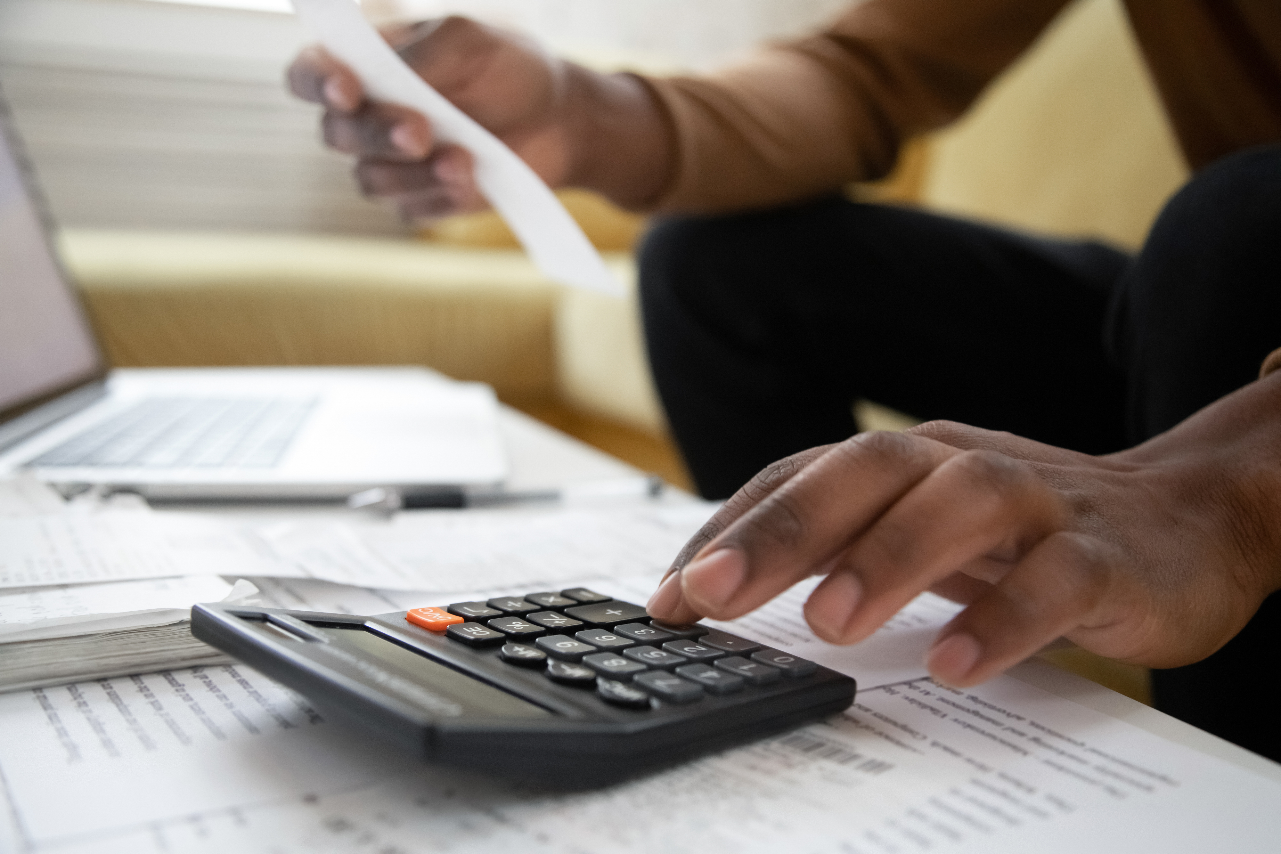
Q: How much distance lies between the spot at pixel 749,171 and the laptop keyboard at 186,434, point to point? Give it in centimeters. Round it. Format: JSON
A: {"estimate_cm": 39}
Q: Camera-to-laptop keyboard at 186,434 range? Give it in centimeters. Round it. Format: JSON
A: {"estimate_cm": 74}
Q: What's the camera-distance offset of the spot at pixel 762,84 beyond the spot at pixel 767,704? Give it in centimeters. Round it. Format: JSON
A: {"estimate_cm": 53}
Q: What's the distance from my viewpoint to the calculator's black casing at 514,743? Give it in centimeters. Round it. Format: JSON
A: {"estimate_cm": 35}
Q: Say the depth of the spot at pixel 749,171. Give it in centimeters. Round it. Format: JSON
A: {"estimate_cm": 89}
Q: what is distance of the spot at pixel 793,275 to the camera
Give it in centimeters. Round it. Format: JSON
A: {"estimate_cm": 90}
Q: Estimate the true distance between the spot at pixel 767,704 and the calculator's black casing at 514,743. Give it in centimeters. Round it. Format: JSON
A: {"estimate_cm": 7}
